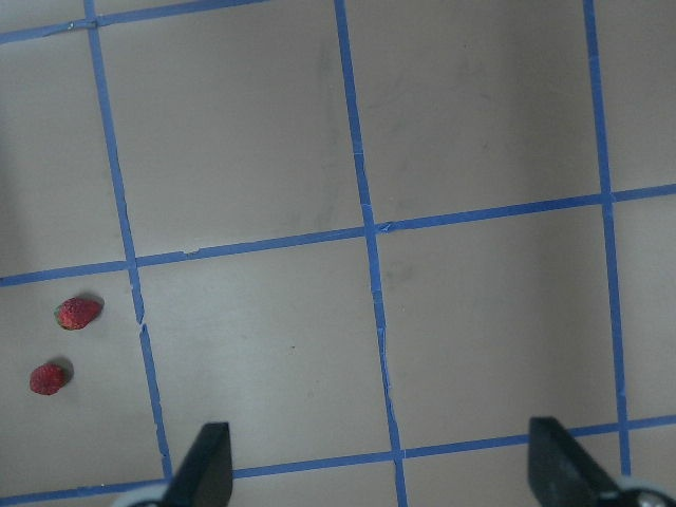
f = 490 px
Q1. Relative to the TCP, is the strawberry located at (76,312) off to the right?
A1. No

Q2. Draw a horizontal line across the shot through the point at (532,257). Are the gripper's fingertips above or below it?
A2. Below

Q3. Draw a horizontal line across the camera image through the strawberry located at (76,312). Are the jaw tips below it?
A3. Yes

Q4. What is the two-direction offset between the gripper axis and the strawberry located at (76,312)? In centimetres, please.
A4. 27.2 cm left and 3.1 cm down

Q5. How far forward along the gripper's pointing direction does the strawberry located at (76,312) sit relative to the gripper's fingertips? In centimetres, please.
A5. 31.3 cm

